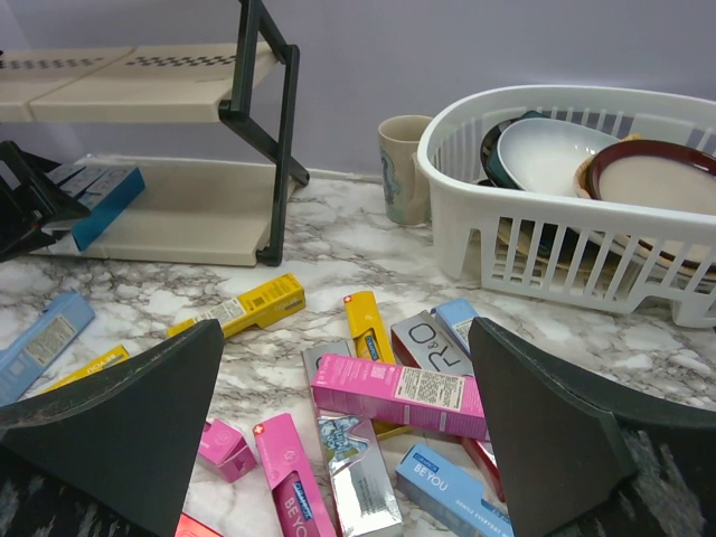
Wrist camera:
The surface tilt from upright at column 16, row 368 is 11 deg.
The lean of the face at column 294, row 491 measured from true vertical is 64 deg.
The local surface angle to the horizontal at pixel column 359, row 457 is 1 deg.
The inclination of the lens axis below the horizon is 41 deg.
